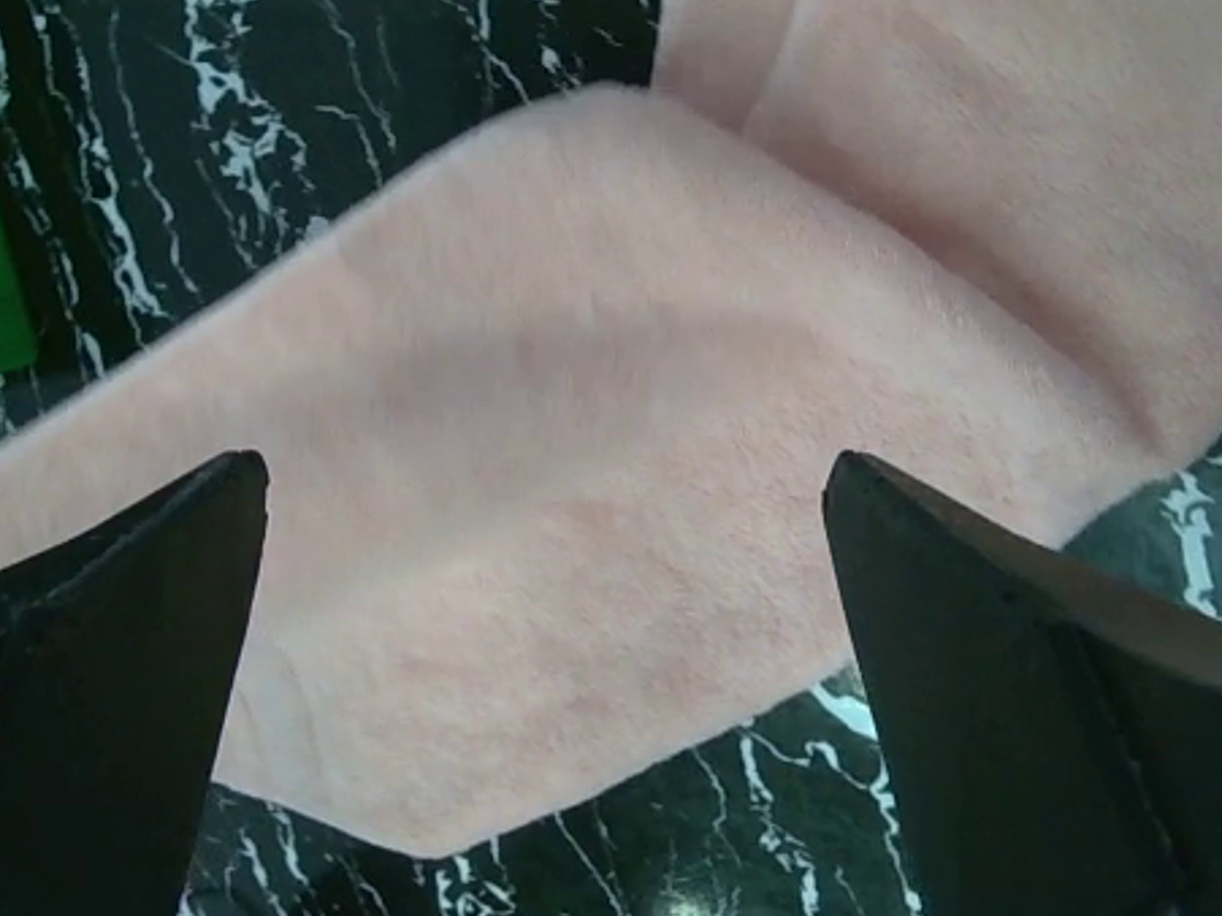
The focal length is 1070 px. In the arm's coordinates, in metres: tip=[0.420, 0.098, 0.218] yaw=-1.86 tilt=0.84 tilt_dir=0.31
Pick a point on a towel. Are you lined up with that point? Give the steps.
Towel: pixel (1006, 150)
Spot straight below the gripper: (869, 303)
Offset right in the picture ≈ 0.026 m
Offset up in the picture ≈ 0.039 m
Picture right, in the arm's axes = (cos(yaw), sin(yaw)) = (cos(-1.86), sin(-1.86)) = (-0.285, -0.958)
Picture up, in the arm's axes = (-sin(yaw), cos(yaw)) = (0.958, -0.285)
Move = offset right × picture right + offset up × picture up = 0.026 × (-0.285, -0.958) + 0.039 × (0.958, -0.285) = (0.030, -0.036) m
Target = tip + move = (0.420, 0.098) + (0.030, -0.036) = (0.450, 0.062) m
Distance to move = √(0.030² + (-0.036)²) = 0.047 m
Lined up (within 0.02 m)? 0.047 ≥ 0.02, so no
